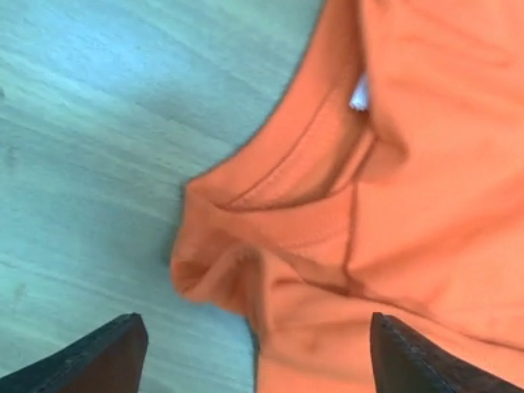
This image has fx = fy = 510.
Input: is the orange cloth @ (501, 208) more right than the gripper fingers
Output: Yep.
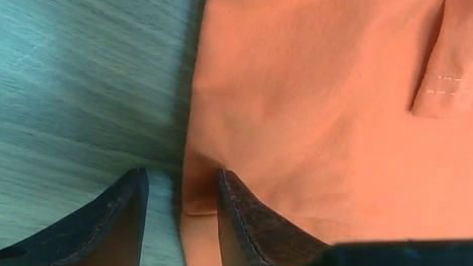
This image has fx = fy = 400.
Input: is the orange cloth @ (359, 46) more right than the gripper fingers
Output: Yep.
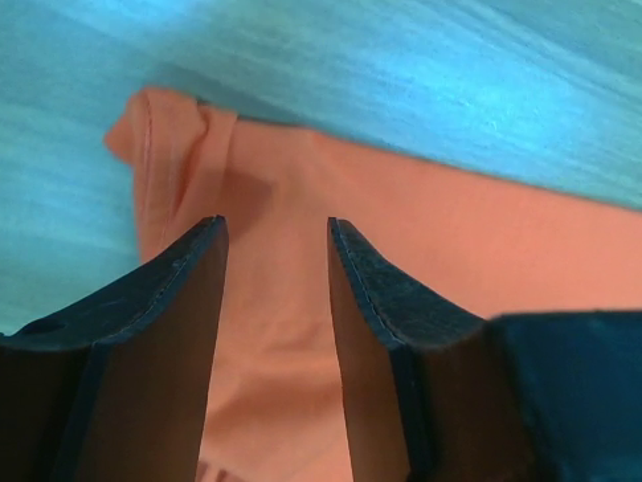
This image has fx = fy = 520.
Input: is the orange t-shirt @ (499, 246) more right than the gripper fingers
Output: Yep.
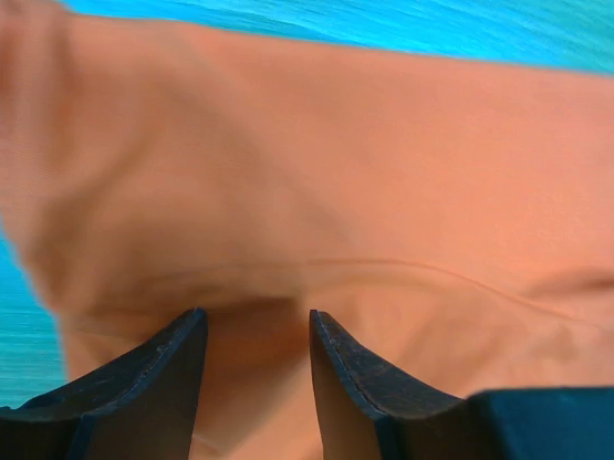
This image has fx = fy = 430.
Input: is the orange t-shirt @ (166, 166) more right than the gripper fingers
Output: Nope.
